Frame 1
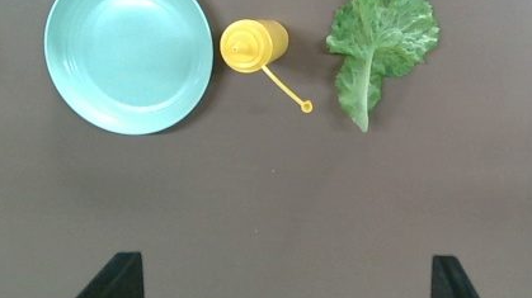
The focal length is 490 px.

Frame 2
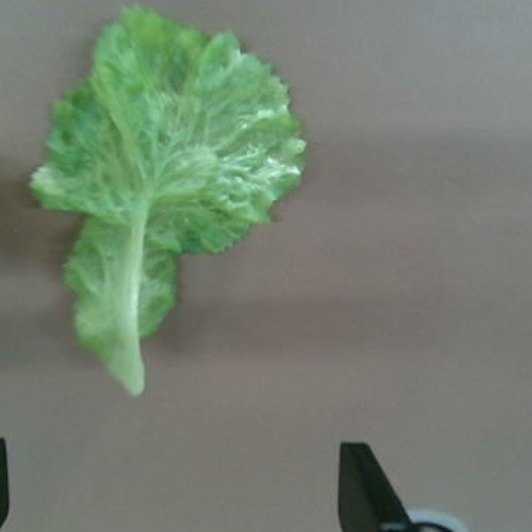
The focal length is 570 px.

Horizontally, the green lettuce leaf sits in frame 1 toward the right.
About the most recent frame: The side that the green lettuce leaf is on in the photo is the left.
